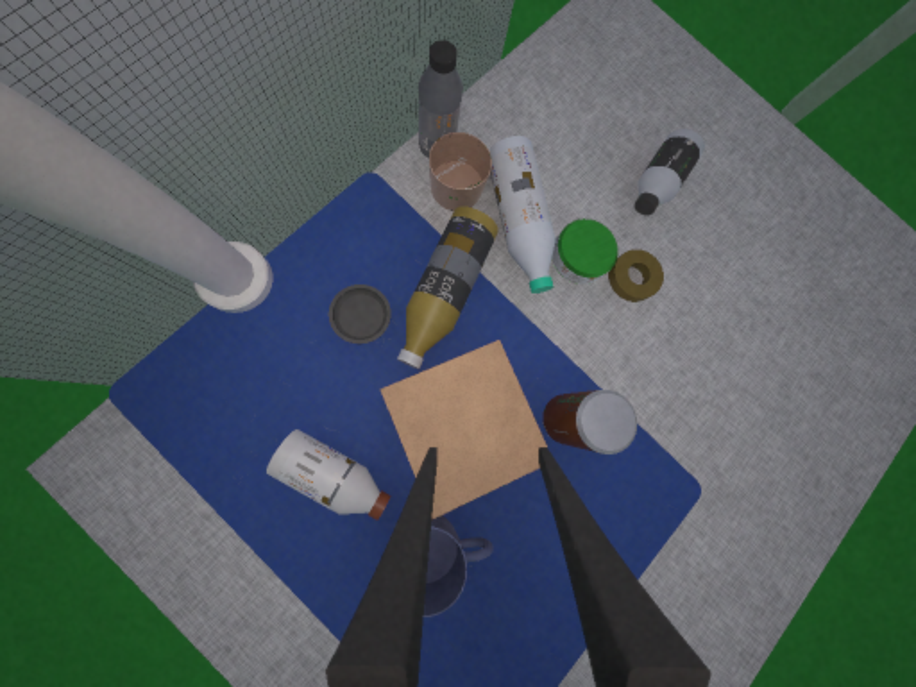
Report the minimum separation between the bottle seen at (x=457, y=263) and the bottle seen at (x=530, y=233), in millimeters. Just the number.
10
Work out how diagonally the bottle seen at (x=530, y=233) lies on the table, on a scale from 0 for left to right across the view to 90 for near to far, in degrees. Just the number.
79
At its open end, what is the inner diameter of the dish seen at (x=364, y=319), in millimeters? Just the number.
69
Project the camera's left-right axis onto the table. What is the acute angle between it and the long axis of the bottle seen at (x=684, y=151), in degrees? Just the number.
55
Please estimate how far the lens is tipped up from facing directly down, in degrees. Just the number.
11
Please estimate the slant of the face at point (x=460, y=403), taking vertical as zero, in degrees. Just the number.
90
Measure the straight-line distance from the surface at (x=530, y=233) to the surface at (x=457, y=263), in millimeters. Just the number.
104
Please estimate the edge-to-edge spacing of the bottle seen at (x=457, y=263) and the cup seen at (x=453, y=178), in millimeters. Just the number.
17
